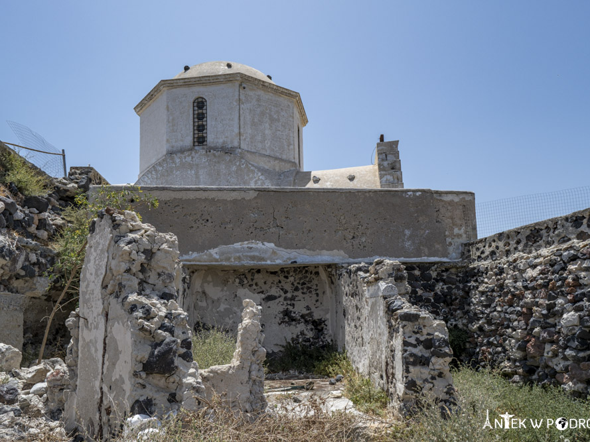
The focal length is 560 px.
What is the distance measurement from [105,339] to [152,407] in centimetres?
92

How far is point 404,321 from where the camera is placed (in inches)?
274

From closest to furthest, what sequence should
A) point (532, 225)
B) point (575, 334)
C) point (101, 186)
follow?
1. point (575, 334)
2. point (532, 225)
3. point (101, 186)

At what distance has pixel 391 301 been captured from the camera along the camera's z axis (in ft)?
24.4

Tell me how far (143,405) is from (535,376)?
6.17 m

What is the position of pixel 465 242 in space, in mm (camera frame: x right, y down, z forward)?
(3589, 460, 11818)

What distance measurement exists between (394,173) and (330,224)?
5.59 m

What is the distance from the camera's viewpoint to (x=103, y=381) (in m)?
5.05

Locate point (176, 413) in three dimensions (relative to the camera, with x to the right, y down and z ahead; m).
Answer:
(-0.97, 1.59, 4.60)

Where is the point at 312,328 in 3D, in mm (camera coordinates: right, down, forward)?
(384, 2307, 12020)

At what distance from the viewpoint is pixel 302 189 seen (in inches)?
455

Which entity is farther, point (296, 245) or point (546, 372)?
point (296, 245)

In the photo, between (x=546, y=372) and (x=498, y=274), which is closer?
(x=546, y=372)

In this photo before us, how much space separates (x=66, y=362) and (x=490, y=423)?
185 inches

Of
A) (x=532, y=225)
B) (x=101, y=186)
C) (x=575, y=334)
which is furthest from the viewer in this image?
(x=101, y=186)

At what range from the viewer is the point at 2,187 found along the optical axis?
10367 millimetres

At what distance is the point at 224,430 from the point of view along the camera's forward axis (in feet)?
14.2

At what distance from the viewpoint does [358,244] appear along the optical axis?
38.1ft

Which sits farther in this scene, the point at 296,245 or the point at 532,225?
the point at 296,245

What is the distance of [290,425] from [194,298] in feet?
22.1

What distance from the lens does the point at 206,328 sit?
459 inches

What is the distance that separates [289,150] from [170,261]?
1278 centimetres

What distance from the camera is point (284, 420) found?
5.44 m
